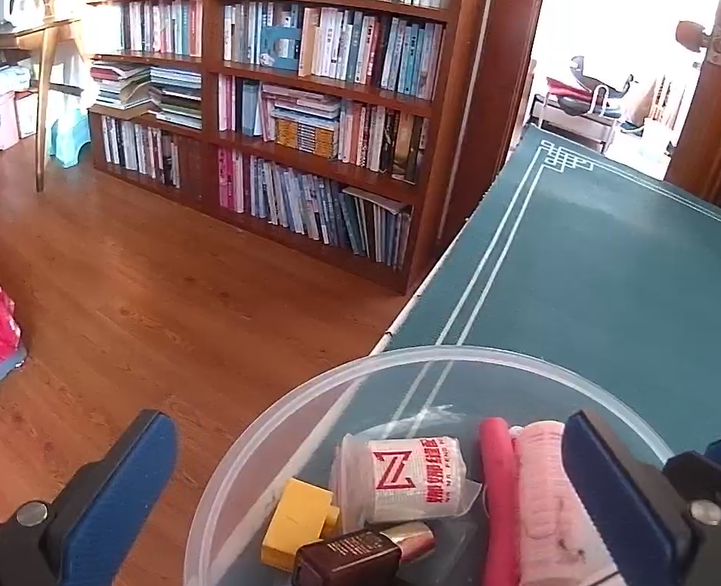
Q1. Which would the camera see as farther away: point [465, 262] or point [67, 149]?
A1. point [67, 149]

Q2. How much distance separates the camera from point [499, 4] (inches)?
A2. 40.4

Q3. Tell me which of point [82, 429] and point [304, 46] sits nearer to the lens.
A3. point [82, 429]

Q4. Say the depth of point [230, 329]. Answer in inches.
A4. 48.2

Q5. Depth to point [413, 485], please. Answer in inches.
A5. 6.7

